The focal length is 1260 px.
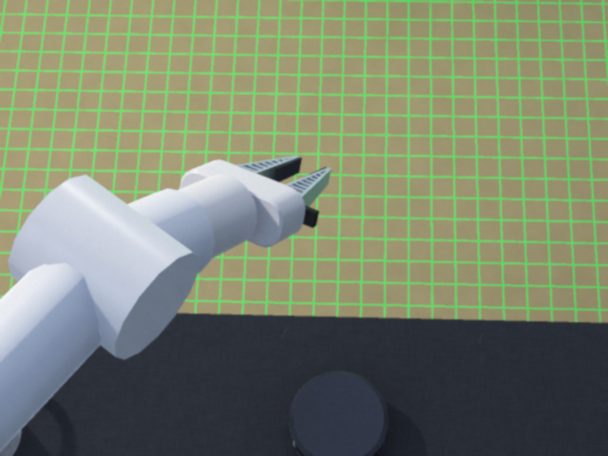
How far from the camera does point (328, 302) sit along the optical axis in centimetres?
203.7

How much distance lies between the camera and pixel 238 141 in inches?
84.72

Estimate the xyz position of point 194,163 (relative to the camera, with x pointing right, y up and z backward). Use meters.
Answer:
(-0.186, 0.109, -2.138)

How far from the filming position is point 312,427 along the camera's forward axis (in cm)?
106.7

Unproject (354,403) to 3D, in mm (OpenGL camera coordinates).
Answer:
(43, -149, -1074)

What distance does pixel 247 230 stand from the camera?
0.805m

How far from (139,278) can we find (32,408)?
0.288 ft

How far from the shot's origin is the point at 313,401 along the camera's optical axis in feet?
3.527

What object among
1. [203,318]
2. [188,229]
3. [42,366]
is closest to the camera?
[42,366]

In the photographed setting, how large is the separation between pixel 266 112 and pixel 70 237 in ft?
4.920

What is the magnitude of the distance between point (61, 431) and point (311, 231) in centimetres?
101.9

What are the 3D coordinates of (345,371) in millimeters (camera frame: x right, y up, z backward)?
(36, -124, -1088)

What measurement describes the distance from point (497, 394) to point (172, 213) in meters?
0.471

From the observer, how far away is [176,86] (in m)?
2.195

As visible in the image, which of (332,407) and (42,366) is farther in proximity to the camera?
(332,407)

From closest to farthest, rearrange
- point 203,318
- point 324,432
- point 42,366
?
point 42,366 → point 324,432 → point 203,318

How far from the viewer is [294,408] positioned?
1.073 metres

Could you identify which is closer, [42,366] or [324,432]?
[42,366]

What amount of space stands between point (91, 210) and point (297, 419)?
0.426 metres

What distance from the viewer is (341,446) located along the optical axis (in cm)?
106.0

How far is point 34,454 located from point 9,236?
41.14 inches

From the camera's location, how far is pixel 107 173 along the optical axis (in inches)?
84.07
